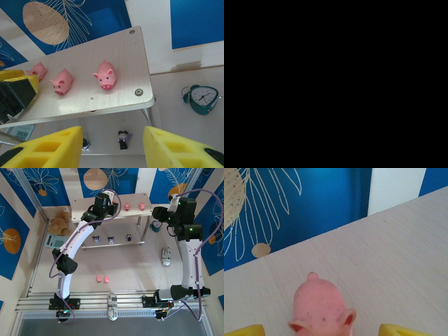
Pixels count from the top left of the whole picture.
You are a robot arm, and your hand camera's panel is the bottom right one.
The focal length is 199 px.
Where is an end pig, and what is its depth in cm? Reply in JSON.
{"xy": [320, 314], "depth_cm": 9.6}
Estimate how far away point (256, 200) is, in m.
0.310
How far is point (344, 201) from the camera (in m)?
0.369
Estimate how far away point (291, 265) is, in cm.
15.8
